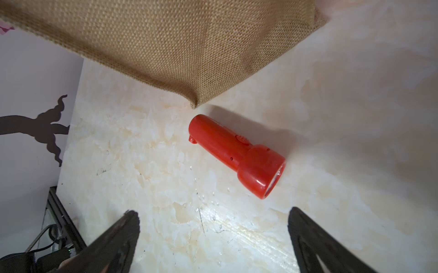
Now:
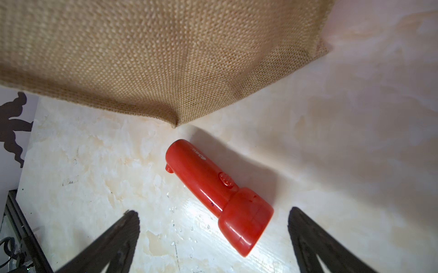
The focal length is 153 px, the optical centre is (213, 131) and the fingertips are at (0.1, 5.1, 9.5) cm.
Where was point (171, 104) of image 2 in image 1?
[192, 83]
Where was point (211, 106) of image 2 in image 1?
[226, 82]
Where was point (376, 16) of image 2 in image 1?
out of view
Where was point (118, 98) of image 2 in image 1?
[152, 74]
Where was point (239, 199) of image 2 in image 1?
[254, 153]
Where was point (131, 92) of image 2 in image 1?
[162, 68]
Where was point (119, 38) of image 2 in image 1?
[161, 13]
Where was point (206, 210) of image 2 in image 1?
[225, 173]
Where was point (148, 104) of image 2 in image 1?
[174, 83]
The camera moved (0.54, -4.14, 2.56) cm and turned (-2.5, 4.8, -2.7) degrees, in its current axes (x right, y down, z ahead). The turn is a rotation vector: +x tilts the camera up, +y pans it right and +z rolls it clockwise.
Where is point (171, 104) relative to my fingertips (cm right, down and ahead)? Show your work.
In image 1: (192, 83)
Lens distortion: small, but non-square pixels can throw off triangulation
Depth ≈ 17.8 cm
Right of the camera ≈ -4.8 cm
Down from the camera ≈ -3.0 cm
Offset = (right, down, depth) − fingertips = (-4.8, -3.0, 17.8) − (0.1, 5.1, 9.5) = (-4.9, -8.1, 8.3) cm
Between the fingers? no
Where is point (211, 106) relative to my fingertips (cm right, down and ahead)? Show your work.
In image 1: (226, 82)
Lens distortion: small, but non-square pixels can throw off triangulation
Depth ≈ 17.6 cm
Right of the camera ≈ -0.3 cm
Down from the camera ≈ -2.7 cm
Offset = (right, down, depth) − fingertips = (-0.3, -2.7, 17.6) − (0.1, 5.1, 9.5) = (-0.4, -7.8, 8.1) cm
Between the fingers? no
